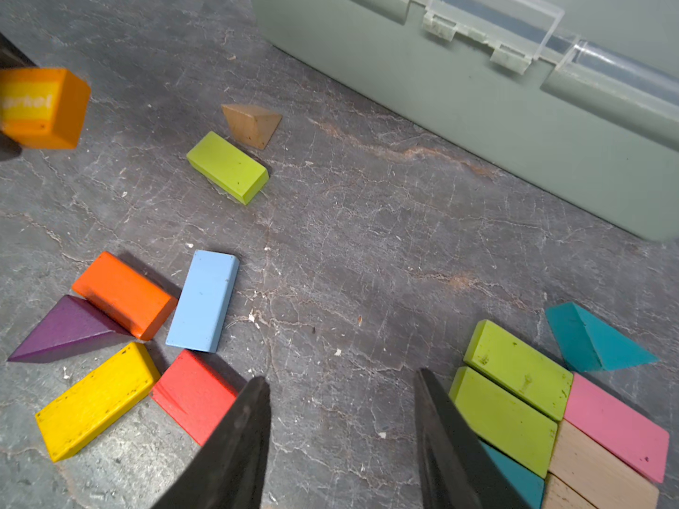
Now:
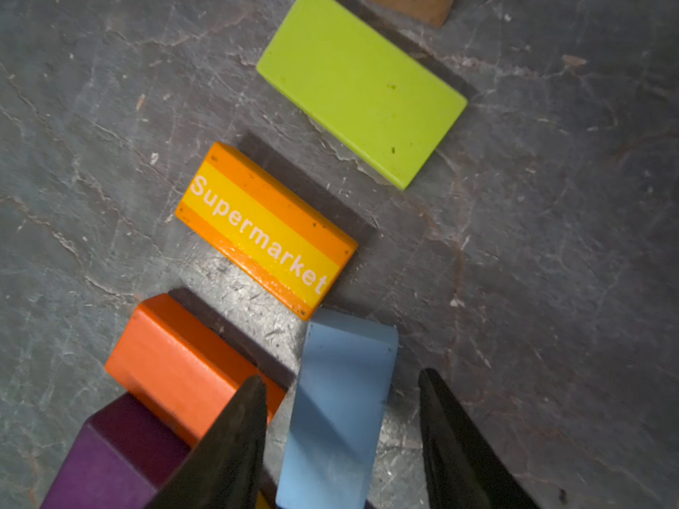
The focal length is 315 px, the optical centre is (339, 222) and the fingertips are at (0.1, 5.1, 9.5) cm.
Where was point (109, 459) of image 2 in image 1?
[76, 315]
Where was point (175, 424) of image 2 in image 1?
[112, 310]
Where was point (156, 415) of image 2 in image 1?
[100, 308]
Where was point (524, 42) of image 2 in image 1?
[292, 156]
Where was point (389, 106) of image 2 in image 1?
[237, 169]
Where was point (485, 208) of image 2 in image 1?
[279, 211]
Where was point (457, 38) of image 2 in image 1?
[269, 154]
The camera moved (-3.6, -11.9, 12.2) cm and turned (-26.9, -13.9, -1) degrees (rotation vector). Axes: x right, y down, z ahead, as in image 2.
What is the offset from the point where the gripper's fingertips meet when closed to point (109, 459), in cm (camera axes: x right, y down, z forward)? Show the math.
Match in image 1: (76, 315)
Lens distortion: small
With the camera's turn undone = (76, 315) rotated by (26.9, 13.9, 1) degrees = (189, 158)
Shift in y = 158 − 459 = -301 px
Pixels from centre = 158 − 222 = -64 px
Depth = (focal length × move down − pixels from centre × move ahead) / shift = (315 × (-11.9) − (-64) × 12.2) / (-301) = (-3748.5 − (-780.8)) / (-301) = -2967.7 / (-301) = 9.9 cm
Right of the camera ≈ -7.2 cm
Down from the camera ≈ 6.9 cm
Offset = (right, down, depth) − fingertips = (-7.2, 6.9, 9.9) − (0.1, 5.1, 9.5) = (-7.3, 1.8, 0.4) cm
If I closed now, would that point be between the fingertips? no
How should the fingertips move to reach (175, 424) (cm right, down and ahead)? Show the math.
Match in image 1: (112, 310)
Lens distortion: small
With the camera's turn undone = (112, 310) rotated by (26.9, 13.9, 1) degrees = (215, 154)
Shift in y = 154 − 424 = -270 px
Pixels from centre = 154 − 222 = -68 px
Depth = (focal length × move down − pixels from centre × move ahead) / shift = (315 × (-11.9) − (-68) × 12.2) / (-270) = (-3748.5 − (-829.6)) / (-270) = -2918.9 / (-270) = 10.8 cm
Right of the camera ≈ -5.6 cm
Down from the camera ≈ 6.5 cm
Offset = (right, down, depth) − fingertips = (-5.6, 6.5, 10.8) − (0.1, 5.1, 9.5) = (-5.7, 1.4, 1.3) cm
If I closed now, would that point be between the fingertips? no
